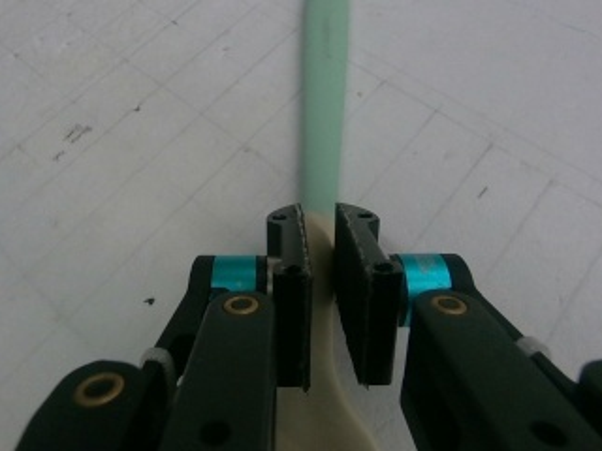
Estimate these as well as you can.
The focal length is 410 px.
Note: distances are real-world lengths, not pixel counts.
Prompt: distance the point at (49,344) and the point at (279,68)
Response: 11cm.

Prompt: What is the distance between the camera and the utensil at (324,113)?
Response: 13cm.

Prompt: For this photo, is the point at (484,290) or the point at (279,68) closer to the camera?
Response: The point at (484,290).

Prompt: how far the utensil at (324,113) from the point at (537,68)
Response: 7cm.

